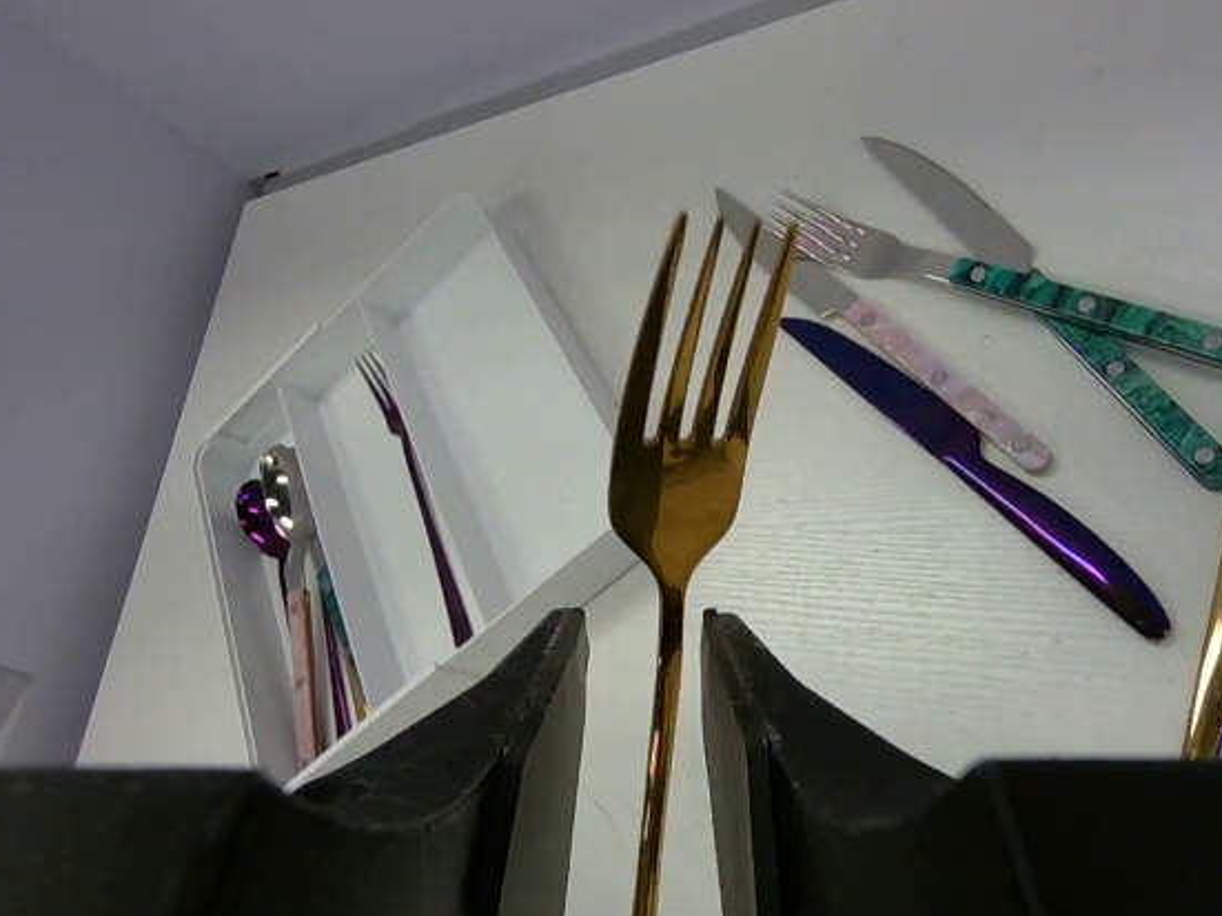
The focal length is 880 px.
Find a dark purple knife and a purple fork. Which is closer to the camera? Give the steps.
Dark purple knife: at (925, 418), depth ≈ 36.3 cm
Purple fork: at (369, 367), depth ≈ 56.9 cm
Comparison: 36.3 < 56.9
Closer: dark purple knife
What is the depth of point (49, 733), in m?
0.644
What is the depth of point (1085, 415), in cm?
33.3
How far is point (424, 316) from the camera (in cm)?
56.3
